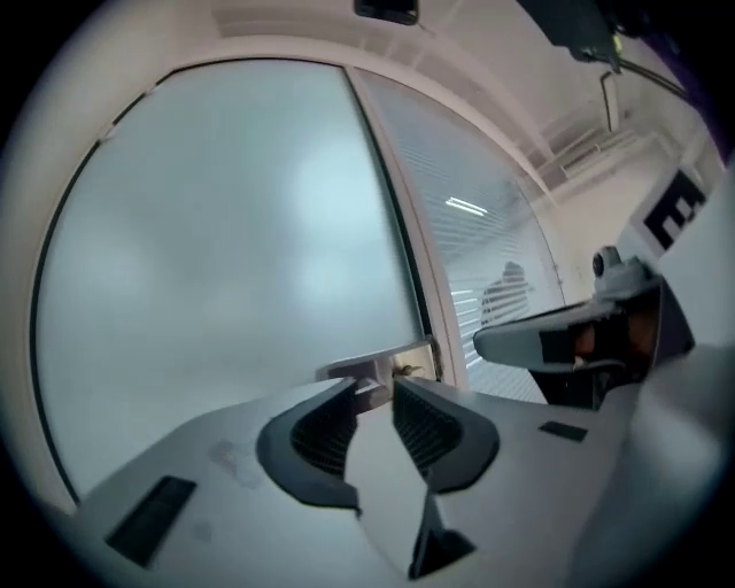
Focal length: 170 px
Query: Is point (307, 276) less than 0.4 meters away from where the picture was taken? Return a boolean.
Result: true
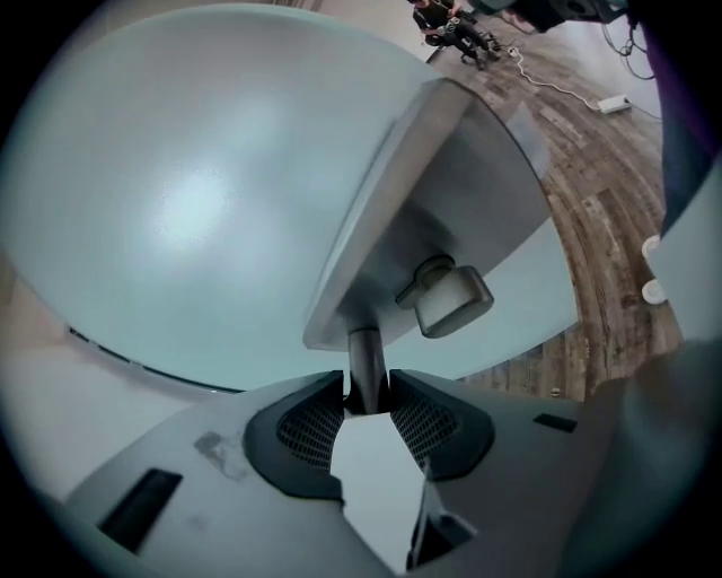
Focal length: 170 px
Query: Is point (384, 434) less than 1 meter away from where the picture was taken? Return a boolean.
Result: true
